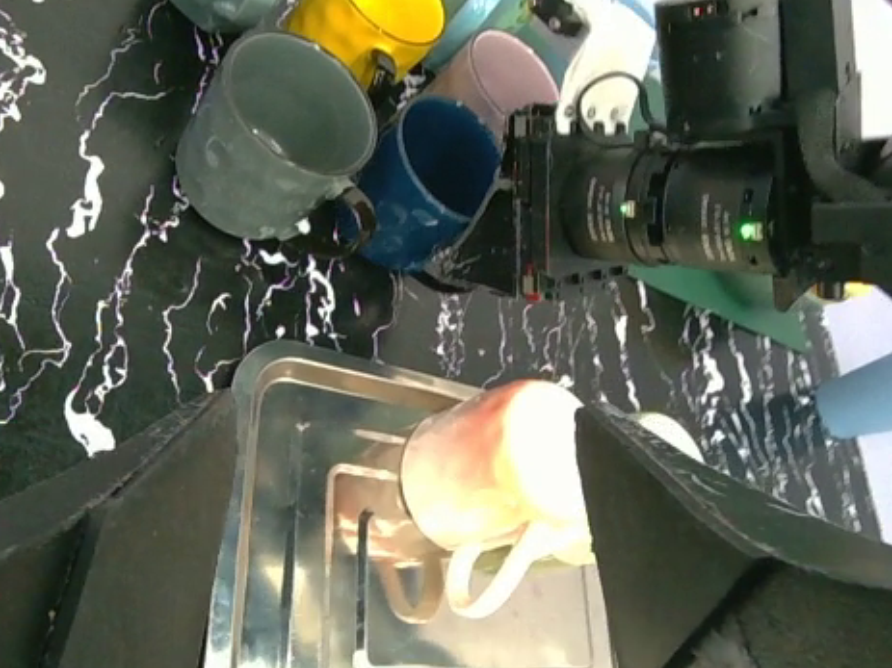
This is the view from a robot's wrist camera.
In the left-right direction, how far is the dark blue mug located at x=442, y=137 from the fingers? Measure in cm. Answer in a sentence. Compared with the fingertips, the dark blue mug located at x=442, y=137 sits off to the side by 1.4 centimeters right.
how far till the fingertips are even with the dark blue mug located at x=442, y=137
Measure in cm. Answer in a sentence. Looking down the gripper's axis, the fingertips are behind the dark blue mug located at x=442, y=137 by 32.6 centimeters.
